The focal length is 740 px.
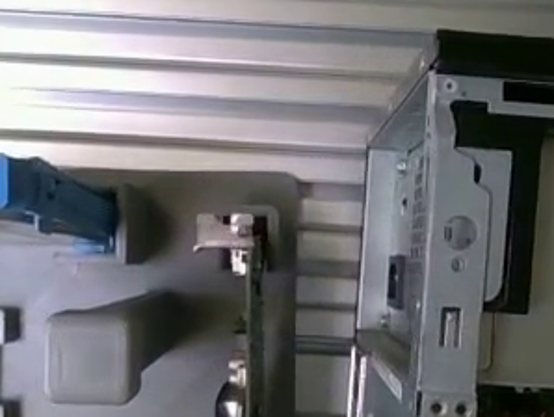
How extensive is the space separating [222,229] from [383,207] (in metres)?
0.136

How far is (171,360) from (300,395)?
6.8 cm

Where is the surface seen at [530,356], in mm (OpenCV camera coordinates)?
(77, 45, 217)

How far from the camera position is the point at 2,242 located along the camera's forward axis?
0.371 m

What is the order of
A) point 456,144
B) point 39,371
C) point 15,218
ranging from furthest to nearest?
point 39,371 > point 15,218 > point 456,144

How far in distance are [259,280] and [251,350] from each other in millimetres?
36

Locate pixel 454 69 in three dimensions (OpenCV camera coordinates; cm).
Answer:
(5.1, -3.9, 21.2)

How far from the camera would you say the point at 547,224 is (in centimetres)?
22.0

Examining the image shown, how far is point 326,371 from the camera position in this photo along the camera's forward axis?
373 millimetres

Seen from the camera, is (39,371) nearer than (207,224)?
No

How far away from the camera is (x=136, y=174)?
375mm

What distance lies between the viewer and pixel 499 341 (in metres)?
0.218

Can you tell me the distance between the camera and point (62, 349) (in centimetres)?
23.2

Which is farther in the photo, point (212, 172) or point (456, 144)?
point (212, 172)

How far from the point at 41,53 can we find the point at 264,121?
0.120 metres

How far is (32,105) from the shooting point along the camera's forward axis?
15.13 inches

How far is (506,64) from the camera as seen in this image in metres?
0.212

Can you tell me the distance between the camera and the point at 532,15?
15.04 inches

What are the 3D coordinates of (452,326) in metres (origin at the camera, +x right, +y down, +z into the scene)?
(0.049, 0.033, 0.204)

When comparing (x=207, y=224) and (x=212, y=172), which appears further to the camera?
(x=212, y=172)

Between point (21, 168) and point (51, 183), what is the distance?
0.032 metres

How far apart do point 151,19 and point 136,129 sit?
57mm

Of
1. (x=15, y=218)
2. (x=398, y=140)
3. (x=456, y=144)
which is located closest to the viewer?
(x=456, y=144)
